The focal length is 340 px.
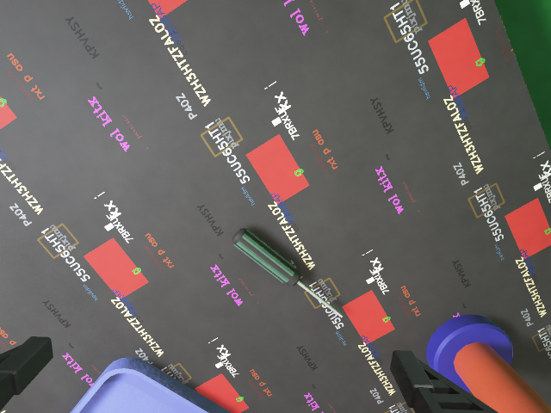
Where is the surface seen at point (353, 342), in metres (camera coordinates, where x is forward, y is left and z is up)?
(0.384, -0.088, -0.155)

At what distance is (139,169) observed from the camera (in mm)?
322

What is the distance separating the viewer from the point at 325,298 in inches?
14.46

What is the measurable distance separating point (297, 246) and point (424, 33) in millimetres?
230

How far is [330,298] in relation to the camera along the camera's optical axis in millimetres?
368

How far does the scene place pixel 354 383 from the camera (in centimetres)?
39.8

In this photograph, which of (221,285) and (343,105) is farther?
(221,285)

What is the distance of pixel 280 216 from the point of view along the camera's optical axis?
341 millimetres

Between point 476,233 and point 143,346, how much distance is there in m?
0.378

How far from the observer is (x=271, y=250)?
33.7cm

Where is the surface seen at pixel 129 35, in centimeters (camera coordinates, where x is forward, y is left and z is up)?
(29.3, 12.6, 14.8)

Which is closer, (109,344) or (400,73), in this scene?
(400,73)

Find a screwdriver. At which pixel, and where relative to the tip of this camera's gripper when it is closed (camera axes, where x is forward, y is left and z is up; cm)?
(272, 261), offset (22.8, -1.3, -0.9)

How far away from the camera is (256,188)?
33.2cm

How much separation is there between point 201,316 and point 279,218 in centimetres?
13.8

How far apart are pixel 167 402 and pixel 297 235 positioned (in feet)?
0.813

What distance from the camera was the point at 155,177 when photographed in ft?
1.067
